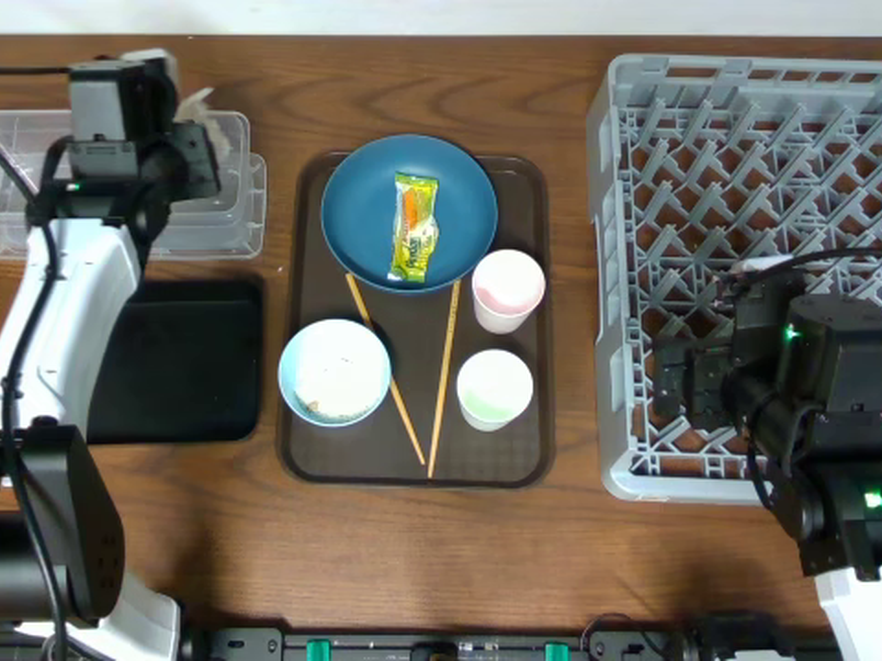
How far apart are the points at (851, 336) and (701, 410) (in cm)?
16.7
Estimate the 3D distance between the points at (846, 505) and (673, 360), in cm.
19.8
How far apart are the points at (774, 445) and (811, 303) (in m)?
0.10
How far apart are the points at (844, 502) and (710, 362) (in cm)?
17.4
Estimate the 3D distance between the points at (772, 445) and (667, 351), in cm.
11.5
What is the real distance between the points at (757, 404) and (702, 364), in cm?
5.6
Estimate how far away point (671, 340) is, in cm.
65.6
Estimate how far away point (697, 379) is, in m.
0.64
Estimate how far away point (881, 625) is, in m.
0.45
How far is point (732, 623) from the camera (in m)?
0.70
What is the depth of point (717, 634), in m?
0.69
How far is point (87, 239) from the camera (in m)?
0.56
